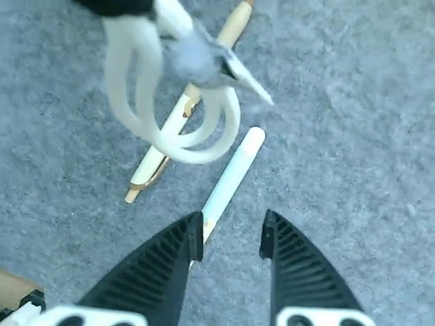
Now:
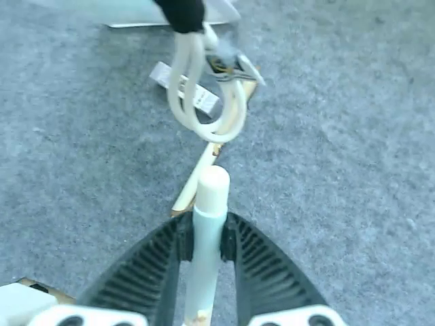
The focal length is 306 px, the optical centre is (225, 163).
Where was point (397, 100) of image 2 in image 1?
[422, 60]
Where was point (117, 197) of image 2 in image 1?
[59, 160]
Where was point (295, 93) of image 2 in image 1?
[297, 38]
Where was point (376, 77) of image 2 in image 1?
[404, 26]
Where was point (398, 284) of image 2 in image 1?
[384, 270]
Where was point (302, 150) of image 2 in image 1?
[297, 116]
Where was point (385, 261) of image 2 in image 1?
[374, 246]
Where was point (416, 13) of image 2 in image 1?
out of view
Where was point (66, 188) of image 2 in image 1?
out of view
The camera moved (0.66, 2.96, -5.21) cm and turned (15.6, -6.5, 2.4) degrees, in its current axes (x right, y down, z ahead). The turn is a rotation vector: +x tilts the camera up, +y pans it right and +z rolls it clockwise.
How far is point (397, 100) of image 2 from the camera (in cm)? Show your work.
Match in image 1: (422, 60)
Lens distortion: small
With the camera's turn undone = (422, 60) rotated by (-15.6, 6.5, -2.4) degrees = (459, 133)
Shift in x = 459 - 397 = 62 px
Pixels from centre = 459 - 225 = 234 px
Depth = (focal length * move right - pixels from centre * move ahead) / shift = (306 * 0.66 - 234 * (-5.21)) / 62 = (201.96 - (-1219.14)) / 62 = 1421.1 / 62 = 22.9 cm
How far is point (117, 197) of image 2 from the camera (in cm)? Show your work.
Match in image 1: (59, 160)
Lens distortion: small
With the camera's turn undone = (59, 160) rotated by (-15.6, 6.5, -2.4) degrees = (98, 249)
Shift in y = 249 - 197 = 52 px
Pixels from centre = 249 - 163 = 86 px
Depth = (focal length * move down - pixels from centre * move ahead) / shift = (306 * 2.96 - 86 * (-5.21)) / 52 = (905.76 - (-448.06)) / 52 = 1353.82 / 52 = 26.0 cm
